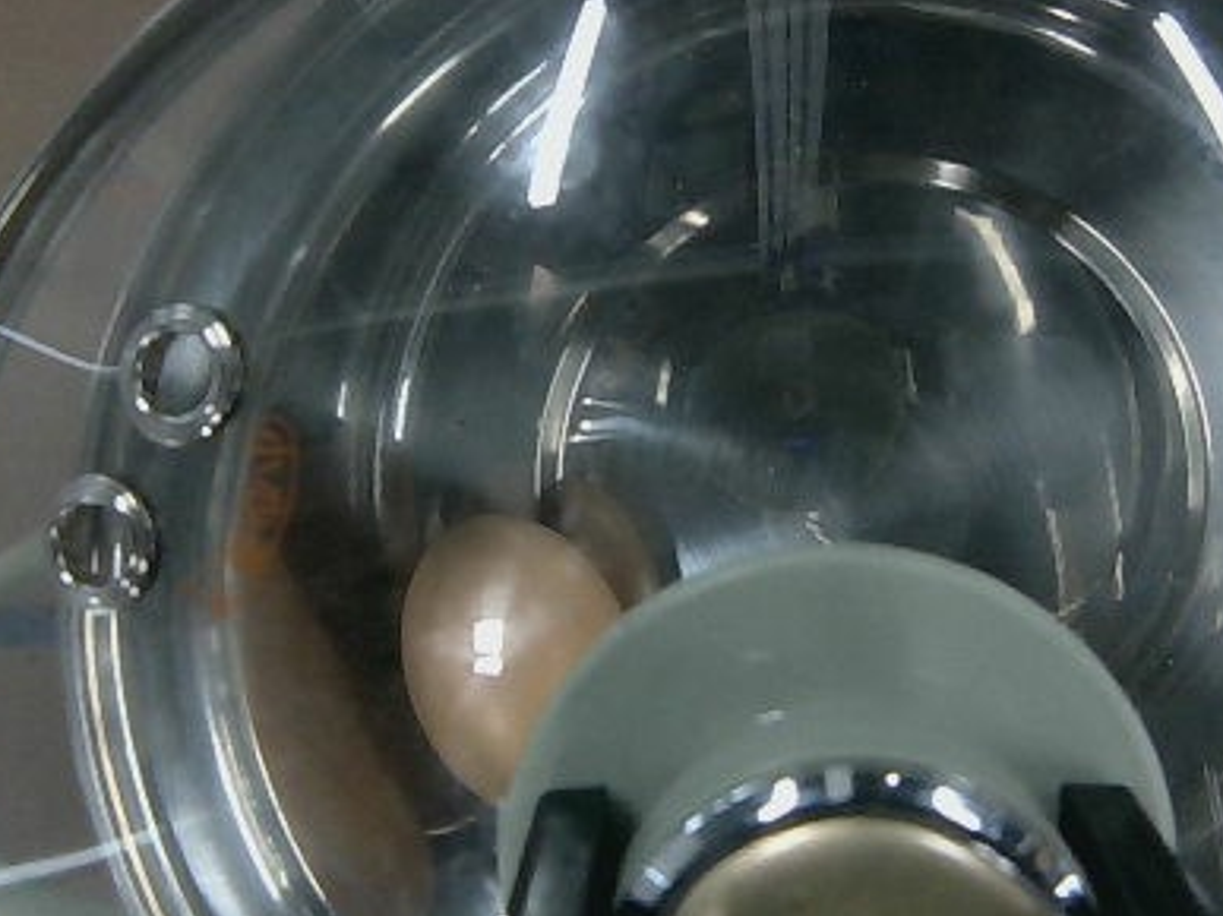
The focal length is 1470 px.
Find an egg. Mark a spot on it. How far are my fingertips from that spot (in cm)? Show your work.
Where the fingertips would meet: at (831, 870), depth ≈ 16.0 cm
Egg: at (504, 611), depth ≈ 26.1 cm
Forward = object depth - fingertip depth = 26.1 - 16.0 = 10.1 cm
Right of the fingertips ≈ -5.1 cm
Down from the fingertips ≈ -1.0 cm
Distance = √(forward² + right² + down²) = √(10.1² + (-5.1)² + (-1.0)²) = 11.4 cm
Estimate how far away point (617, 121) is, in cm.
25.9
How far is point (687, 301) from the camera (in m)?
0.288
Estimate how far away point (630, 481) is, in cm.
29.4
